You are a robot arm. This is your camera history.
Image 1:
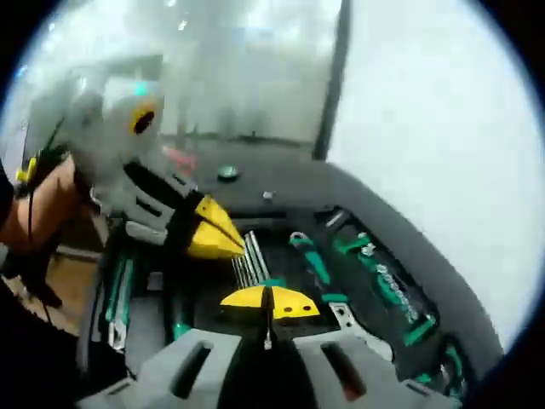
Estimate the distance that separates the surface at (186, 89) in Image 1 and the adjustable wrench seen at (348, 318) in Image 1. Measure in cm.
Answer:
roughly 80.7 cm
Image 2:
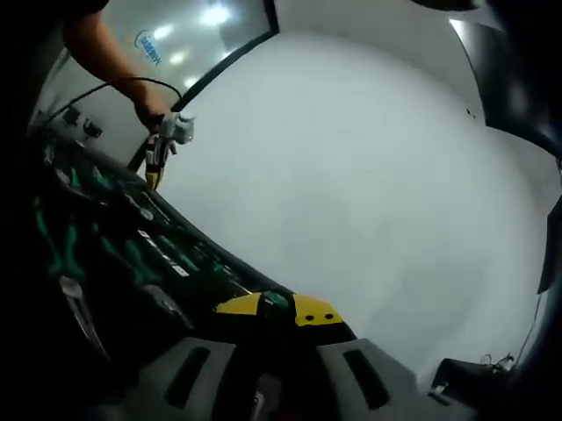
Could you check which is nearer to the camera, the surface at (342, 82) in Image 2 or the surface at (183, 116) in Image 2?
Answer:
the surface at (183, 116) in Image 2
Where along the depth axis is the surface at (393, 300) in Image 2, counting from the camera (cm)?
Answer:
roughly 54.0 cm
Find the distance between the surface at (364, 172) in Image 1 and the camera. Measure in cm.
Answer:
roughly 60.4 cm
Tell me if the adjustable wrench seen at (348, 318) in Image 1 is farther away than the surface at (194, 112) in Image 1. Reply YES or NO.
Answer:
NO
